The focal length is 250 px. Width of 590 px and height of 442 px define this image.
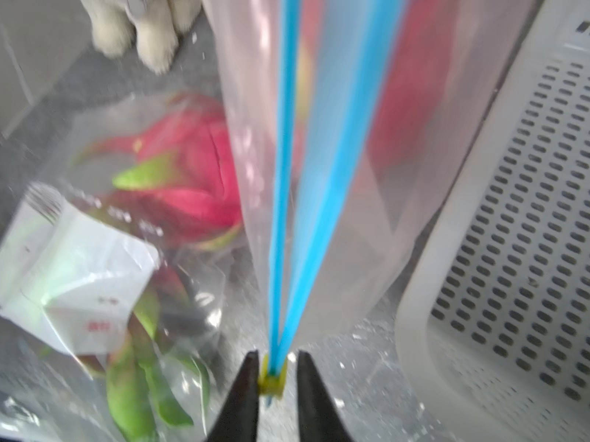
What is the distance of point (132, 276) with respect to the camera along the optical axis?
139 millimetres

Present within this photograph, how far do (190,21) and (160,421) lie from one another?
40.7 cm

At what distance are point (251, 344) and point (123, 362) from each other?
0.335 ft

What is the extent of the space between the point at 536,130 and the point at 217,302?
0.322 metres

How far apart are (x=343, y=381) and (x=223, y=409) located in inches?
6.97

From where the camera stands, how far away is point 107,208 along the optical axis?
13.5 cm

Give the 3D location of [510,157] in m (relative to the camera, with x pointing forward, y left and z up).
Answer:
(0.226, -0.186, 0.051)

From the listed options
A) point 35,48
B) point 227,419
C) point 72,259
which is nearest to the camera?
point 227,419

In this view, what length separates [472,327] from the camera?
0.202 metres

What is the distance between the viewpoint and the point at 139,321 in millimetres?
161

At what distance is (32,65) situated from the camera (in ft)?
1.206

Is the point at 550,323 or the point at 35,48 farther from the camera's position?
the point at 35,48

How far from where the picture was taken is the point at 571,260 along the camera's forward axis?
0.204 m

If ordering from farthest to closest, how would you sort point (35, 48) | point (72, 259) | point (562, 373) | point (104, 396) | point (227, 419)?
point (35, 48) > point (562, 373) > point (104, 396) > point (72, 259) > point (227, 419)

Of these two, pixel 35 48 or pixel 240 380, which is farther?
pixel 35 48

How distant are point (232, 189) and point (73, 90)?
0.337 metres

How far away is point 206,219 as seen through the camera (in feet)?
0.567

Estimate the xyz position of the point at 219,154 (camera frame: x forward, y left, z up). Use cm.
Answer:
(17.1, 5.4, 4.4)

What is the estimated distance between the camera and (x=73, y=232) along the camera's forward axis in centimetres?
13.3

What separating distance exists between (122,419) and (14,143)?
1.281 feet

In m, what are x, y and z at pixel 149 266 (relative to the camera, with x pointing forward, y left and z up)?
(0.140, 0.085, -0.025)

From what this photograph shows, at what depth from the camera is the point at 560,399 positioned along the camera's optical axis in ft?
0.605

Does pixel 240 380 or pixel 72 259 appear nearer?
pixel 240 380
